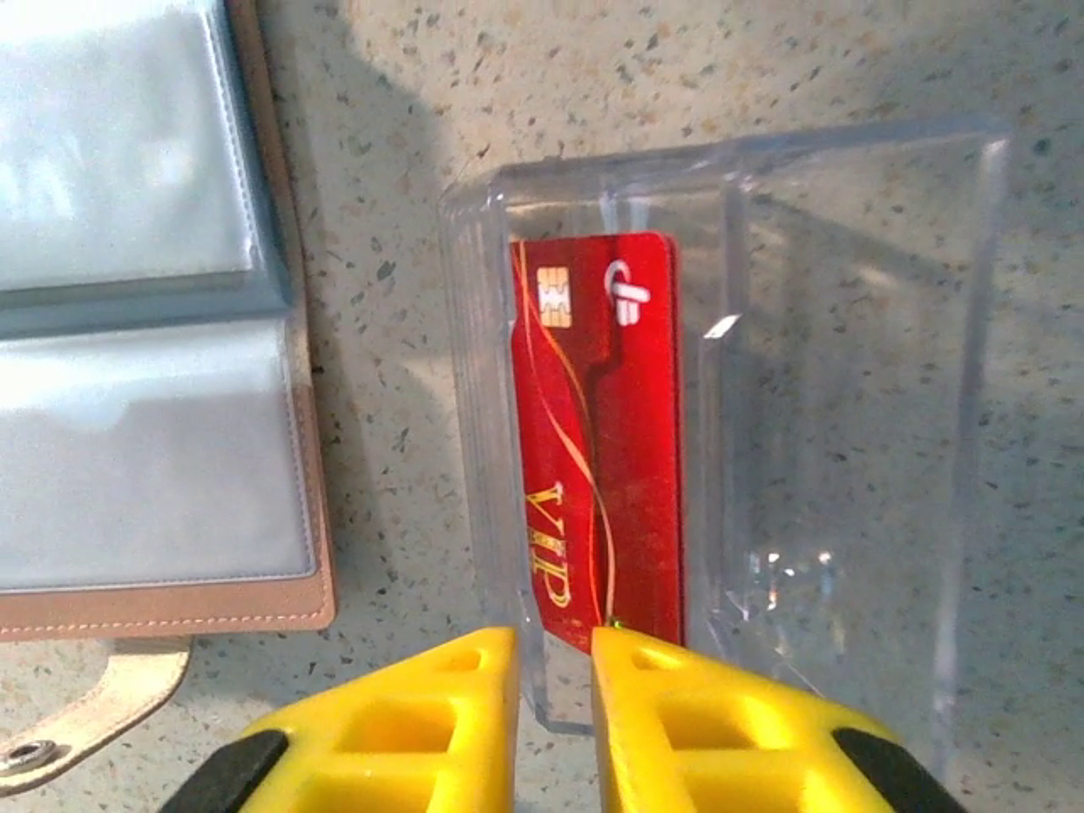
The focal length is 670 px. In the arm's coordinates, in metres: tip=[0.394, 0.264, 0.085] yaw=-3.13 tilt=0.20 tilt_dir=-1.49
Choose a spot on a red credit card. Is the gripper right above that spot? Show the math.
Red credit card: at (602, 492)
Going straight down, the gripper lands at: (556, 552)
Offset right in the image ≈ 0.008 m
Offset up in the image ≈ 0.014 m
Image right, in the arm's axes = (cos(yaw), sin(yaw)) = (cos(-3.13), sin(-3.13)) = (-1.000, -0.012)
Image up, in the arm's axes = (-sin(yaw), cos(yaw)) = (0.012, -1.000)
Move = offset right * image right + offset up * image up = 0.008 * (-1.000, -0.012) + 0.014 * (0.012, -1.000) = (-0.008, -0.014) m
Goal = tip + move = (0.394, 0.264) + (-0.008, -0.014) = (0.386, 0.250) m
Length of the move = sqrt((-0.008)^2 + (-0.014)^2) = 0.016 m
Lined up (within 0.02 m)? 0.016 < 0.02, so yes
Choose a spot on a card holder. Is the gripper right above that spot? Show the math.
Card holder: at (153, 339)
Going straight down, the gripper lands at: (556, 552)
Offset right in the image ≈ -0.090 m
Offset up in the image ≈ 0.038 m
Image right, in the arm's axes = (cos(yaw), sin(yaw)) = (cos(-3.13), sin(-3.13)) = (-1.000, -0.012)
Image up, in the arm's axes = (-sin(yaw), cos(yaw)) = (0.012, -1.000)
Move = offset right * image right + offset up * image up = -0.090 * (-1.000, -0.012) + 0.038 * (0.012, -1.000) = (0.090, -0.037) m
Goal = tip + move = (0.394, 0.264) + (0.090, -0.037) = (0.484, 0.227) m
Length of the move = sqrt(0.090^2 + (-0.037)^2) = 0.097 m
Lined up (within 0.02 m)? 0.097 >= 0.02, so no
